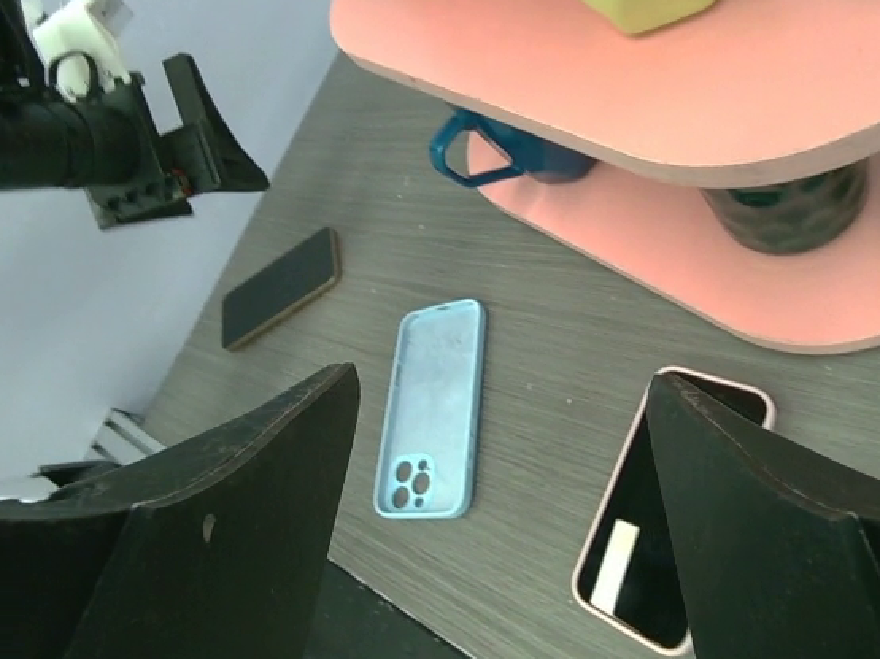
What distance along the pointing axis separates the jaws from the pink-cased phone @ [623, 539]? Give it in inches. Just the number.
1.9

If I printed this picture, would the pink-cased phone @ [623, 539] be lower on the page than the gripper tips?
yes

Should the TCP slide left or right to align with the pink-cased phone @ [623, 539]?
right

